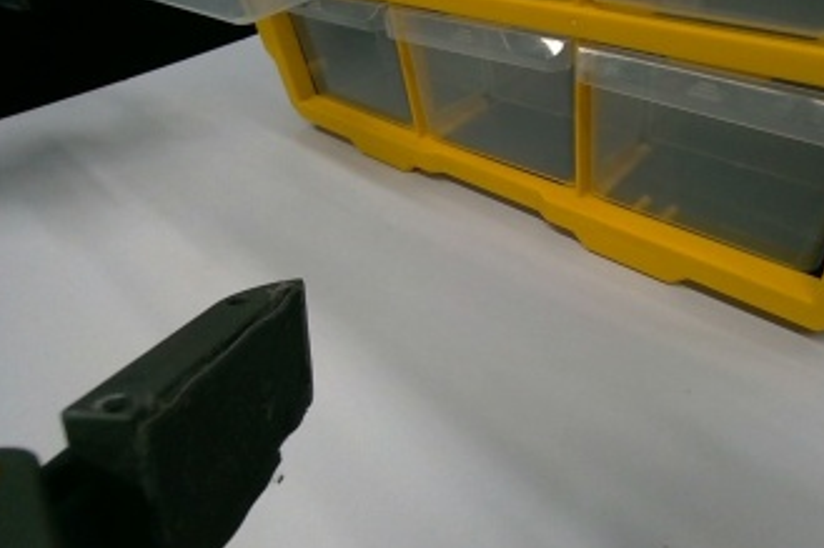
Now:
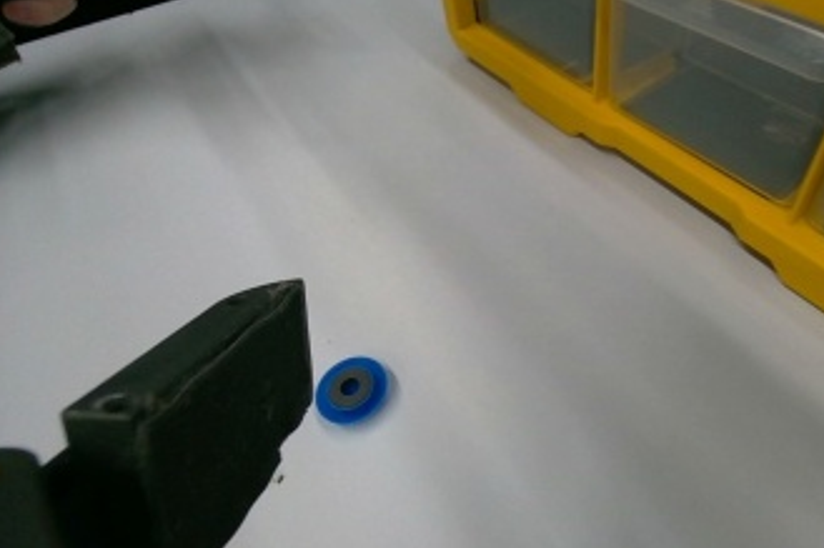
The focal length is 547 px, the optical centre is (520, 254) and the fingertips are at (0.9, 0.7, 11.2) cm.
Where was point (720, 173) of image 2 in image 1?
[522, 172]
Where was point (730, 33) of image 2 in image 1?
[488, 51]
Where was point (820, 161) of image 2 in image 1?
[580, 139]
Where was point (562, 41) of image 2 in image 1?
[395, 99]
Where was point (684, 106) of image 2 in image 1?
[494, 130]
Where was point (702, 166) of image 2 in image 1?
[509, 170]
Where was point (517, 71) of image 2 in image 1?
[354, 126]
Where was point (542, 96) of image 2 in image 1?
[376, 142]
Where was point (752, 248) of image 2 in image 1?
[557, 226]
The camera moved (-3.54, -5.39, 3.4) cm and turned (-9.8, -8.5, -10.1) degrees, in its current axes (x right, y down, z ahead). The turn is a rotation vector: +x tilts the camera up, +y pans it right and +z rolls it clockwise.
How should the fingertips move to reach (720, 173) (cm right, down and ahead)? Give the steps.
Same point in image 1: (522, 172)
Lens distortion: small
Without the rotation = (522, 172) rotated by (9.8, 8.5, 10.1) degrees = (629, 80)
Shift in y = 80 − 173 = -93 px
Pixels from centre = 80 − 254 = -174 px
Depth = (focal length × move down − pixels from centre × move ahead) ÷ shift = (547 × (-5.39) − (-174) × 3.4) ÷ (-93) = (-2948.33 − (-591.6)) ÷ (-93) = -2356.73 ÷ (-93) = 25.3 cm
Right of the camera = (x − centre x) × depth ÷ focal length = (720 − 520) × 25.3 ÷ 547 = 9.3 cm
Down from the camera = (y − centre y) × depth ÷ focal length = (173 − 254) × 25.3 ÷ 547 = -3.7 cm
Offset = (right, down, depth) − fingertips = (9.3, -3.7, 25.3) − (0.9, 0.7, 11.2) = (8.4, -4.4, 14.1) cm
Would the fingertips close on that exact spot? no
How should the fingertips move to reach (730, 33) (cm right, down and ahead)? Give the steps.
Same point in image 1: (488, 51)
Lens distortion: small
Without the rotation = (488, 51) rotated by (9.8, 8.5, 10.1) degrees = (618, -61)
Shift in x = 618 − 730 = -112 px
Pixels from centre = 618 − 520 = 98 px
Depth = (focal length × move right − pixels from centre × move ahead) ÷ shift = (547 × (-3.54) − 98 × 3.4) ÷ (-112) = (-1936.38 − 333.2) ÷ (-112) = -2269.58 ÷ (-112) = 20.3 cm
Right of the camera = (x − centre x) × depth ÷ focal length = (730 − 520) × 20.3 ÷ 547 = 7.8 cm
Down from the camera = (y − centre y) × depth ÷ focal length = (33 − 254) × 20.3 ÷ 547 = -8.2 cm
Offset = (right, down, depth) − fingertips = (7.8, -8.2, 20.3) − (0.9, 0.7, 11.2) = (6.9, -8.9, 9.1) cm
Would the fingertips close on that exact spot? no
